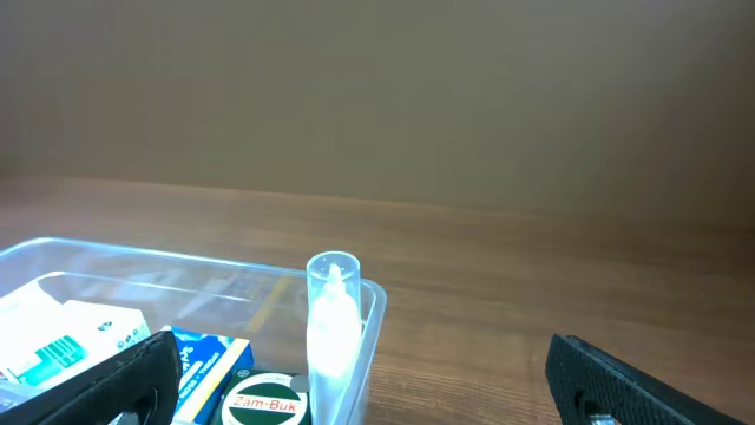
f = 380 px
What's the remaining forward stroke to the container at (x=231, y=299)? Answer in a sentence. The approach-axis offset between the TCP and the container is 17.8 centimeters.
How far left or right of the fingertips is the container? Answer in a sentence. The left/right displacement of the container relative to the tool tip is 11.6 centimeters left.
